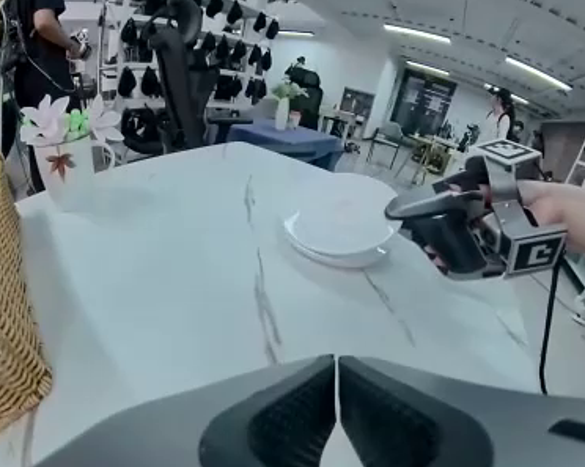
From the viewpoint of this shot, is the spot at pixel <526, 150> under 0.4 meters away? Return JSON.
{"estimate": true}
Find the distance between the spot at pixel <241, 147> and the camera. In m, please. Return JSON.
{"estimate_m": 0.627}
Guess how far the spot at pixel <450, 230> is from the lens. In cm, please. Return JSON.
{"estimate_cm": 22.3}
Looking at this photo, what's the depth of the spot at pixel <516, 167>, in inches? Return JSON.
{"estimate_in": 6.9}
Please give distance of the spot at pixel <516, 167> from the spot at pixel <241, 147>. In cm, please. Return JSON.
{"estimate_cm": 60.6}
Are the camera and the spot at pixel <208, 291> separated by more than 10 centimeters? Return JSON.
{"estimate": true}
